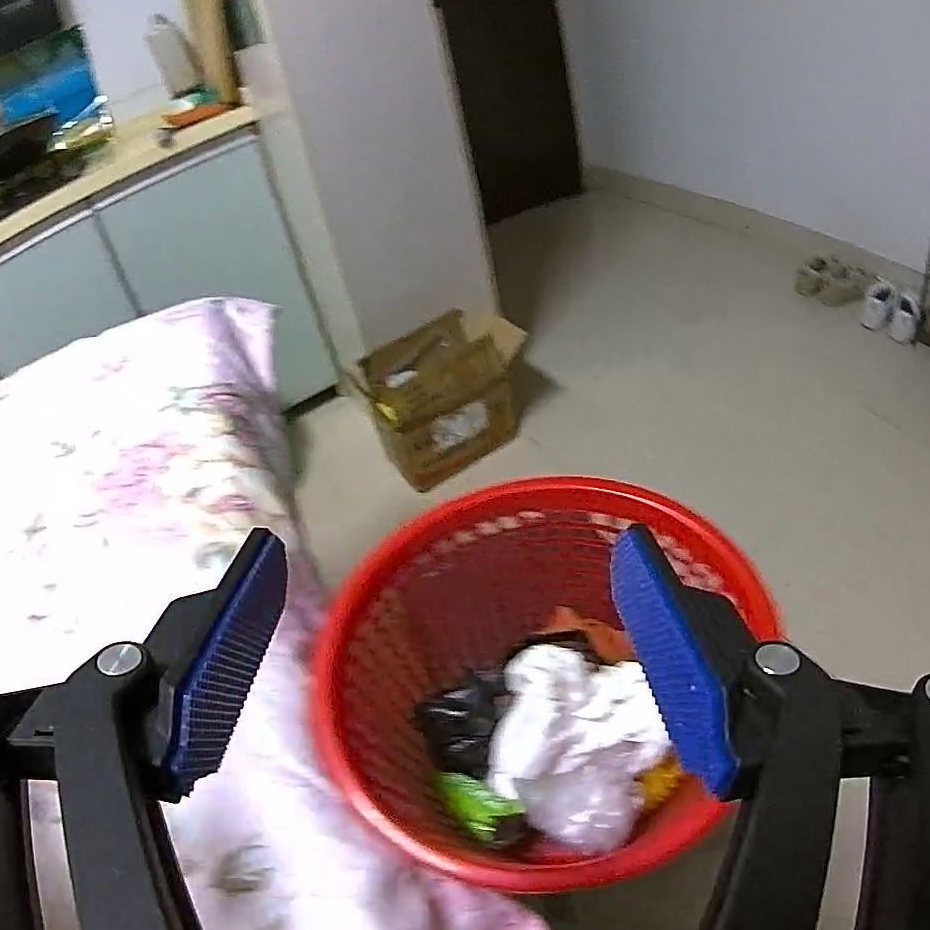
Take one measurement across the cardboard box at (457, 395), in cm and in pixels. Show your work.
Actual span ~ 29.3 cm
Opposite edges: (422, 327), (486, 452)
Apparent span = sqrt((486 - 422)**2 + (452 - 327)**2) = 140 px
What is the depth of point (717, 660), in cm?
7.4
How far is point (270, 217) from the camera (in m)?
1.27
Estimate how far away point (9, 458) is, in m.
0.42
